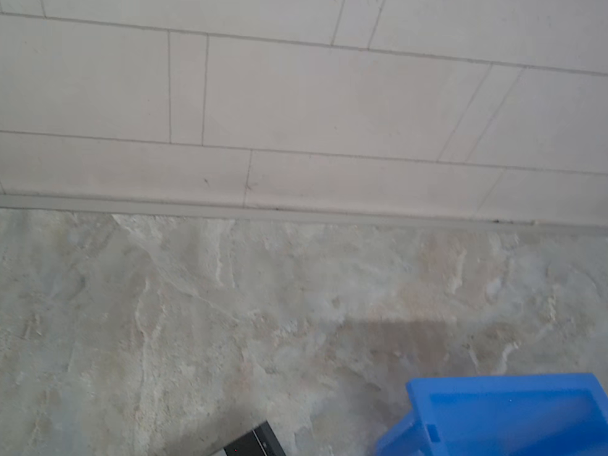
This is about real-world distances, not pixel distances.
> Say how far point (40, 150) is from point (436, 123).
45.0 centimeters
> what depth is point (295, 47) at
40.4 centimeters
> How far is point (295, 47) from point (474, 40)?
17.3 centimeters
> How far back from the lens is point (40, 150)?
44.0 centimeters
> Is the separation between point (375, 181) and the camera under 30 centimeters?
no
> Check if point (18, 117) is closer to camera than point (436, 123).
yes
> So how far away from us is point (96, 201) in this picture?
47.6 centimeters
